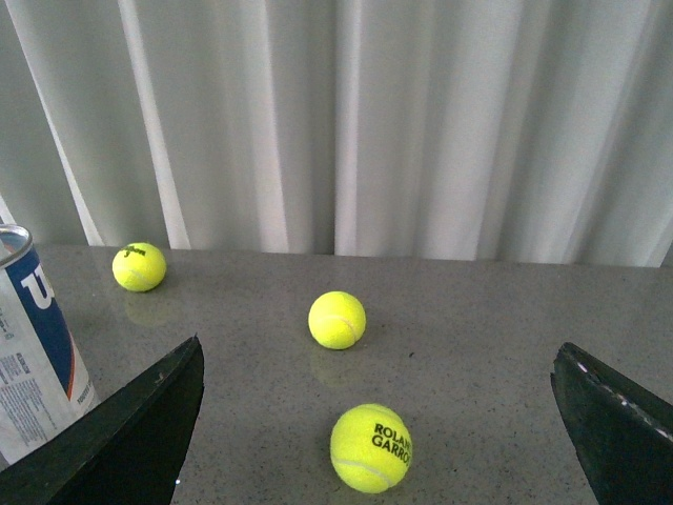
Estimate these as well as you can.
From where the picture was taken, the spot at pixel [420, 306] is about 23.1 in away.
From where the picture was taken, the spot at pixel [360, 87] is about 21.8 in away.
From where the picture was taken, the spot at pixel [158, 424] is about 3.1 in away.
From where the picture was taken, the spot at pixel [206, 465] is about 14.6 in away.
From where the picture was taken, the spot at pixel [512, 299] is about 23.9 in away.
